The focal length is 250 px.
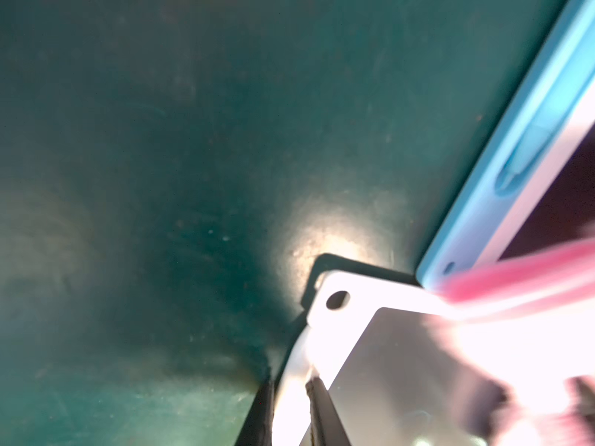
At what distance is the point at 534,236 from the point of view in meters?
0.09

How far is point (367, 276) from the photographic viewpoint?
8.1cm

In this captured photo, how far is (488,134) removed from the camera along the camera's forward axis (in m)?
0.07

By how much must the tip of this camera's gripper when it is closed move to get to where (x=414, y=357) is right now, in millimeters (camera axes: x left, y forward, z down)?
(-48, 6, 0)

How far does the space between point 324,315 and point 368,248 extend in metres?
0.03

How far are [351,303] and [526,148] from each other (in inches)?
2.51

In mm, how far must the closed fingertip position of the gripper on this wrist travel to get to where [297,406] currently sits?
15

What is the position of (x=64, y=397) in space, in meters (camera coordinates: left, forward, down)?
(0.075, 0.078, 0.052)

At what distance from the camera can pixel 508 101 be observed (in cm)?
6.4

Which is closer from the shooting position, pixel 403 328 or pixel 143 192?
pixel 143 192

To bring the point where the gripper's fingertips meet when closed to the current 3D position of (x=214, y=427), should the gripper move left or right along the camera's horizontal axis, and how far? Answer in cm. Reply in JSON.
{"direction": "left", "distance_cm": 3.3}

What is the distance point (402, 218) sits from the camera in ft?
0.24

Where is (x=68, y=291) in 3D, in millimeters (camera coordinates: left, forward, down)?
(59, 63, 16)

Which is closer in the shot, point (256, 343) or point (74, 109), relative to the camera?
point (74, 109)

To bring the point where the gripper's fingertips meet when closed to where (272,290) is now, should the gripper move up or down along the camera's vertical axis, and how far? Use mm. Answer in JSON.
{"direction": "up", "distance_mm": 32}

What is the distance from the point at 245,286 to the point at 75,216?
0.04 m

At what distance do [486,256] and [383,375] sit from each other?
0.187 ft

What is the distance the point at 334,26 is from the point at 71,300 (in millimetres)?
87

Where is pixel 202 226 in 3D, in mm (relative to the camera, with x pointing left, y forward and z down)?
(24, 62, 1)

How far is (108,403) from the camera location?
0.08 m

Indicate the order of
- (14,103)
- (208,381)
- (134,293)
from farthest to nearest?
1. (208,381)
2. (134,293)
3. (14,103)

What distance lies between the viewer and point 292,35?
4.8 centimetres

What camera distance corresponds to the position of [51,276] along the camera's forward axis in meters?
0.06

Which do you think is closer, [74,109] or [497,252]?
[74,109]

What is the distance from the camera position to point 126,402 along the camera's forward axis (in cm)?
8.5

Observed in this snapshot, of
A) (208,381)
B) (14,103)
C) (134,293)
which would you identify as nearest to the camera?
(14,103)
